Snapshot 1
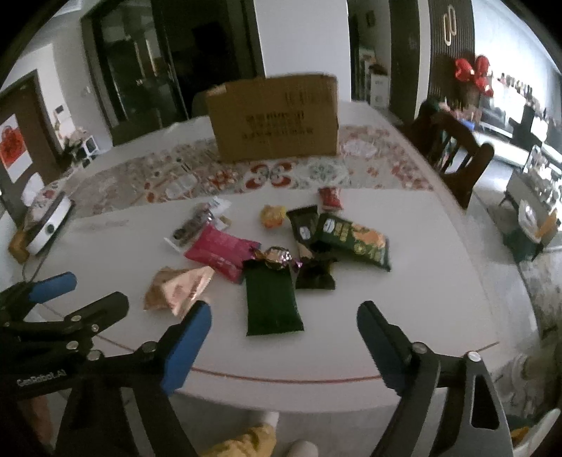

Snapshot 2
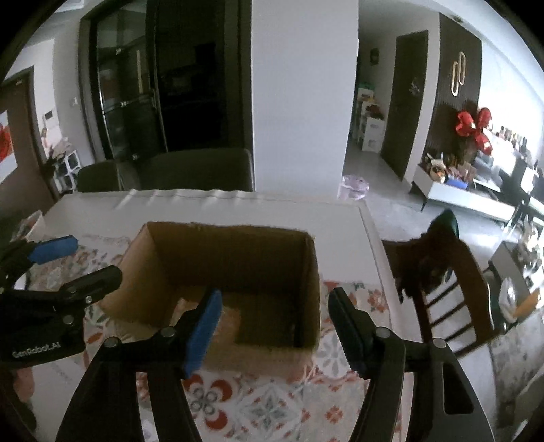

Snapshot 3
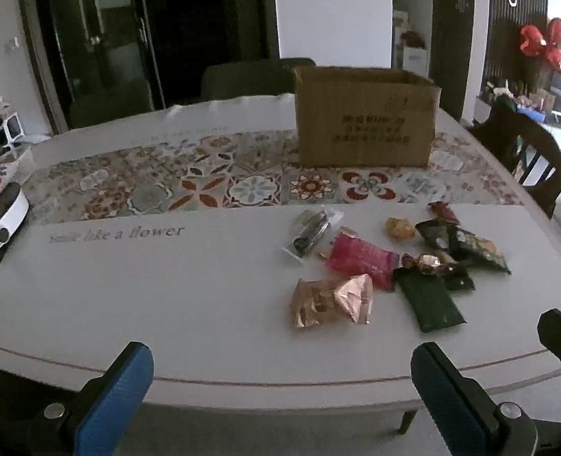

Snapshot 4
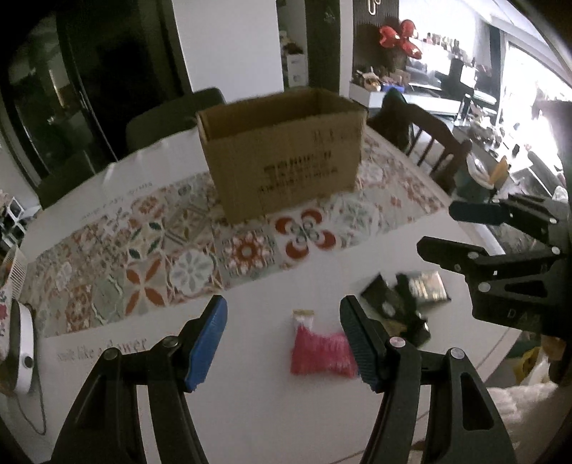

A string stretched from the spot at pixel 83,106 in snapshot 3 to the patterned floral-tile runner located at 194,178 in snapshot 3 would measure 796 millimetres.
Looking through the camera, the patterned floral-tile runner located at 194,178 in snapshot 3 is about 545 millimetres away.
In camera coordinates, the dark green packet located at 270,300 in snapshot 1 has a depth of 207 millimetres.
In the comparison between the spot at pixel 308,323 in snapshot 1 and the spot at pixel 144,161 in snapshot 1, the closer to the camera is the spot at pixel 308,323 in snapshot 1.
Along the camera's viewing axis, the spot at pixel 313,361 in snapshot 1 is 172 millimetres out.
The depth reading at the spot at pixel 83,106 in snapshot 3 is 944 millimetres.
